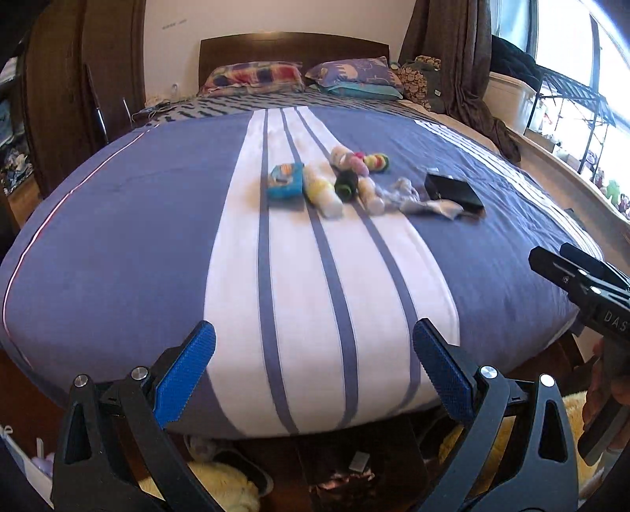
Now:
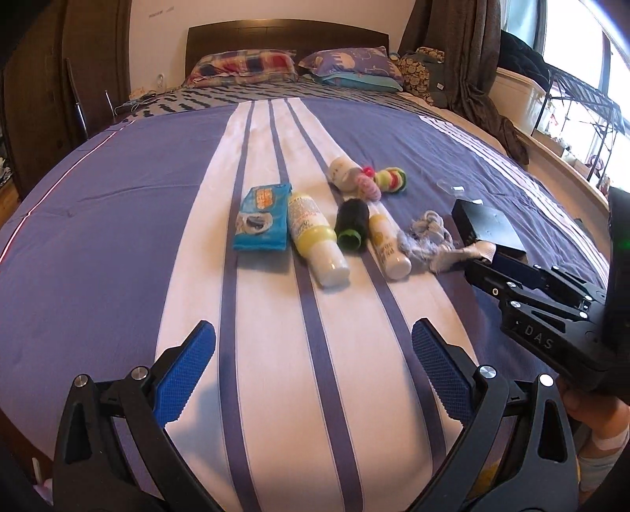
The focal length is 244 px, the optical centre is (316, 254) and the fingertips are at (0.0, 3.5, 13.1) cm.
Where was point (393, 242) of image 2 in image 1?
[372, 192]
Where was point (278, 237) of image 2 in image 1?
[297, 188]
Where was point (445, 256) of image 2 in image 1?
[412, 203]
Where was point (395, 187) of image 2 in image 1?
[379, 166]
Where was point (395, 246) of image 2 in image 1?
[373, 193]
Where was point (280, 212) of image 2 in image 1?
[298, 176]
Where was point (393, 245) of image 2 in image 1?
[372, 193]
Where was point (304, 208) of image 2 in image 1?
[314, 174]
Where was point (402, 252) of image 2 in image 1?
[377, 195]
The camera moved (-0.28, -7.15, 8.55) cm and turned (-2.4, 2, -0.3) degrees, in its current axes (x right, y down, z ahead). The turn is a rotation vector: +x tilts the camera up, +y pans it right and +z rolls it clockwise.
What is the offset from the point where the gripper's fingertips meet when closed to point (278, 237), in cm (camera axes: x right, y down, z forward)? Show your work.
In image 1: (297, 188)
Lens distortion: small
Without the rotation = (297, 188) rotated by (2.4, -2, 0.3) degrees = (288, 177)
Disparity in y = 177 − 237 = -60 px
Pixels from centre = 177 − 254 = -77 px
Depth = (focal length × move down − pixels from centre × move ahead) ÷ disparity = (244 × (-7.15) − (-77) × 8.55) ÷ (-60) = (-1744.6 − (-658.35)) ÷ (-60) = -1086.25 ÷ (-60) = 18.1 cm
Right of the camera = (x − centre x) × depth ÷ focal length = (278 − 316) × 18.1 ÷ 244 = -2.8 cm
Down from the camera = (y − centre y) × depth ÷ focal length = (237 − 254) × 18.1 ÷ 244 = -1.3 cm
Offset = (right, down, depth) − fingertips = (-2.8, -1.3, 18.1) − (0.0, 3.5, 13.1) = (-2.8, -4.8, 5.0) cm
Between the fingers? no
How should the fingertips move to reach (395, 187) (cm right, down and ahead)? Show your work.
In image 1: (379, 166)
Lens distortion: too large to triangulate
Depth by eye ≈ 25.9 cm
Right of the camera ≈ 9.0 cm
Down from the camera ≈ -7.6 cm
Offset = (right, down, depth) − fingertips = (9.0, -7.6, 25.9) − (0.0, 3.5, 13.1) = (9.0, -11.1, 12.8) cm
Between the fingers? no
